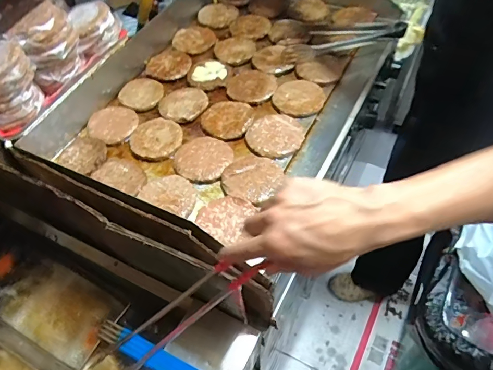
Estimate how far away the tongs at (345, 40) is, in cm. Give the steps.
Endpoints: (283, 47), (407, 28)
Actual size ~ 26.9 cm
Apparent size = sqrt((407 - 283)**2 + (47 - 28)**2) = 125 px
Focal length ~ 390 px
Depth = focal length * actual size / apparent size = 390 * 26.9 / 125 = 83.9 cm
